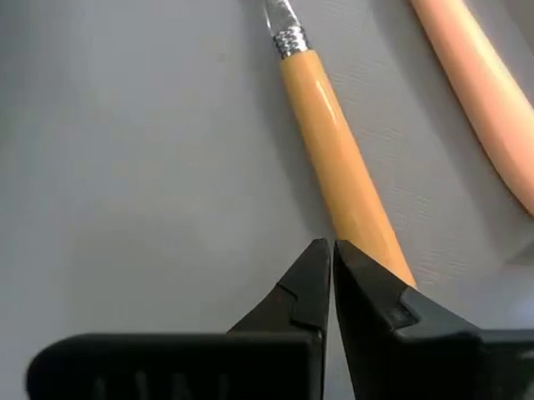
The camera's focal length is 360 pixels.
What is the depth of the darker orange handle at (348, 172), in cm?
11.8
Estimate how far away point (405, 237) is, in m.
0.12
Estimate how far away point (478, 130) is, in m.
0.12
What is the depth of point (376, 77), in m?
0.13
